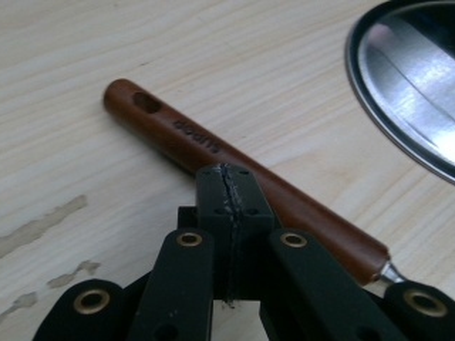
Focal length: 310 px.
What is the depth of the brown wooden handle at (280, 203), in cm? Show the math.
True span ≈ 12.6 cm
Endpoints: (107, 90), (380, 269)
Span in pixels = √((380 - 107)² + (269 - 90)²) = 326 px
Distance = focal length × true span / span in pixels = 310 × 12.6 / 326 = 12.0 cm
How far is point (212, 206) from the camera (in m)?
0.080
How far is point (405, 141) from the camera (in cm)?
14.4
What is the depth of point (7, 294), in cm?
11.0
